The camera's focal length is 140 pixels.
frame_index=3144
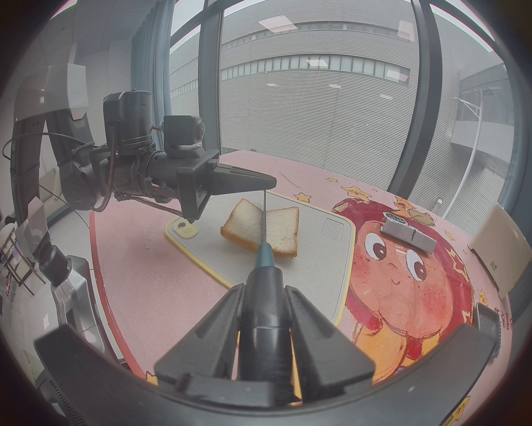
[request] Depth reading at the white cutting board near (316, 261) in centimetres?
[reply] I'd say 17 centimeters.
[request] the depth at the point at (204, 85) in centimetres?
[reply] Around 86 centimeters.
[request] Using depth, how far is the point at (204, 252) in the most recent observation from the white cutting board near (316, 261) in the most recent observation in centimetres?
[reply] Straight line: 14 centimeters.
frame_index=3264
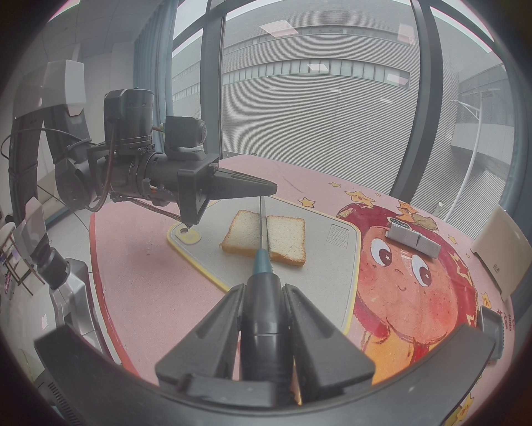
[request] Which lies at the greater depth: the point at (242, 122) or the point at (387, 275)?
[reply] The point at (242, 122) is deeper.
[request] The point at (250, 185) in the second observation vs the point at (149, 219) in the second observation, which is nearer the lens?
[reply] Should be the point at (250, 185) in the second observation.
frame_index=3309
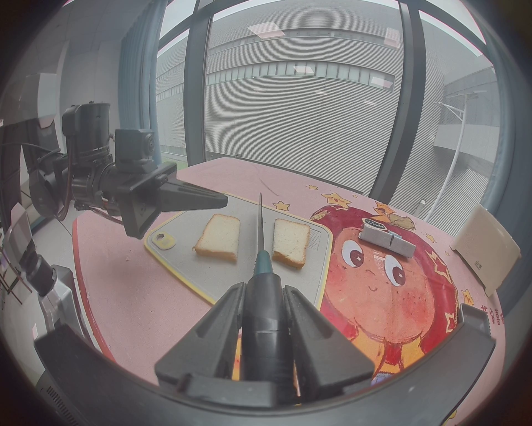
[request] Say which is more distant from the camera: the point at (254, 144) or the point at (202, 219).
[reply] Looks like the point at (254, 144).
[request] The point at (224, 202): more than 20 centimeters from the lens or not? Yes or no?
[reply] No
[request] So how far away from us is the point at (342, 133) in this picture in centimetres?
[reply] 69 centimeters from the camera.
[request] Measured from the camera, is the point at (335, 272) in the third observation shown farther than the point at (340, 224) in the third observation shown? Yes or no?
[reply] No
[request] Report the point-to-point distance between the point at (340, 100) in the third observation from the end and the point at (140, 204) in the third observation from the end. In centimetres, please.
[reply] ~97 centimeters
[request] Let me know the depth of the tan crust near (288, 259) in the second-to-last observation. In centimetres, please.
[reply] Maybe 16 centimeters.
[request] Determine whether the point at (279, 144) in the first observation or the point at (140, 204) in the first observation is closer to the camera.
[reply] The point at (140, 204) in the first observation.
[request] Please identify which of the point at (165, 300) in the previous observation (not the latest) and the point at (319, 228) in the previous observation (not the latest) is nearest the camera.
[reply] The point at (165, 300) in the previous observation (not the latest) sits closer.
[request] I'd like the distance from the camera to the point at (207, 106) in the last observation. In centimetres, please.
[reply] 102 centimeters or so.
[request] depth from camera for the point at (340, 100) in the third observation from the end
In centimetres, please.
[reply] 61 centimeters from the camera.
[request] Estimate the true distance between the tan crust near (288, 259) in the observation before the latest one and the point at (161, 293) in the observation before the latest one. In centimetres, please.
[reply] The distance is about 15 centimeters.
